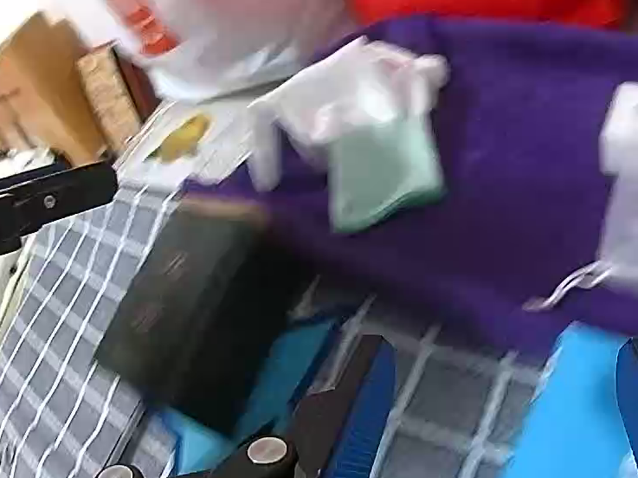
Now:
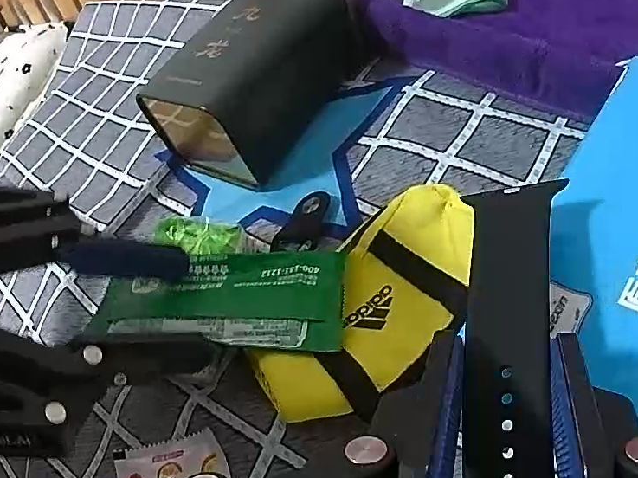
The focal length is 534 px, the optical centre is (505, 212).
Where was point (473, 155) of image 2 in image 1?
[421, 409]
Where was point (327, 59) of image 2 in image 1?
[263, 301]
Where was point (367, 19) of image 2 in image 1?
[295, 247]
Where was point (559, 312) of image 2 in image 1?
out of view
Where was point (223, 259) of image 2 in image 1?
out of view
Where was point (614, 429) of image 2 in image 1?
on the gripper
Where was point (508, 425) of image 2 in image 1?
out of view
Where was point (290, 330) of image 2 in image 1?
out of view
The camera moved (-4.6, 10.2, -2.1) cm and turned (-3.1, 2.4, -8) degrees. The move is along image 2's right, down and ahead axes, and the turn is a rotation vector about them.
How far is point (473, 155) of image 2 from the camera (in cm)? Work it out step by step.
In image 1: (421, 409)
Lens distortion: too large to triangulate
Depth ≈ 26.3 cm
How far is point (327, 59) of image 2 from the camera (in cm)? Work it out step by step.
In image 1: (263, 301)
Lens distortion: too large to triangulate
Depth ≈ 28.4 cm
